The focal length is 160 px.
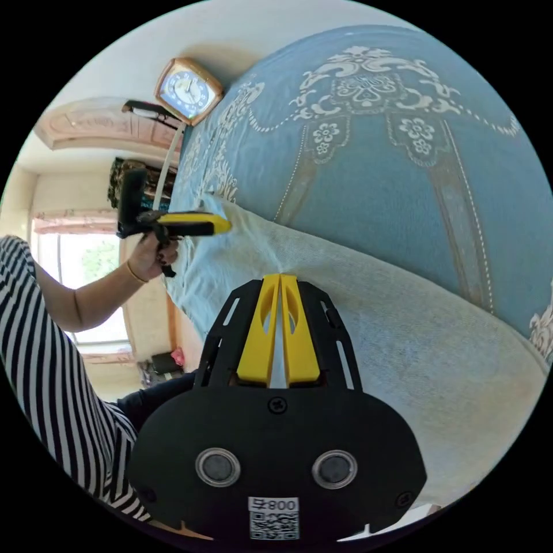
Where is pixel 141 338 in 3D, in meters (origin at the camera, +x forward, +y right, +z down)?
(3.101, -3.377, 1.403)

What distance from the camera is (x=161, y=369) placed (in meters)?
3.166

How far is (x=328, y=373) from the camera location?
0.060 metres

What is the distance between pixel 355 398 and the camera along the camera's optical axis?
0.147 ft

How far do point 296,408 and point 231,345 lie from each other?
4.0 centimetres

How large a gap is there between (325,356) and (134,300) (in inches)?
168.28

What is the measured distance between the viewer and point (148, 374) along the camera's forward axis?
9.956 feet

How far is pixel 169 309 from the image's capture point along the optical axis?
352.1cm

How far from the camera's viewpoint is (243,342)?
0.243 feet

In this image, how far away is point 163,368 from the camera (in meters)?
3.221

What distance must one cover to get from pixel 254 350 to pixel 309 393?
0.105ft

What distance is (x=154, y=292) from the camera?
125.79 inches

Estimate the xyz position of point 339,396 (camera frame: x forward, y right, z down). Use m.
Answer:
(0.046, 0.023, 0.040)

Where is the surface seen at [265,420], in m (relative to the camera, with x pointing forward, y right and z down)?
(0.040, -0.003, 0.043)

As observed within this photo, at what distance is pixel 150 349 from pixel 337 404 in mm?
4983

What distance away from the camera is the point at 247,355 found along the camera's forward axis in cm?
6.8
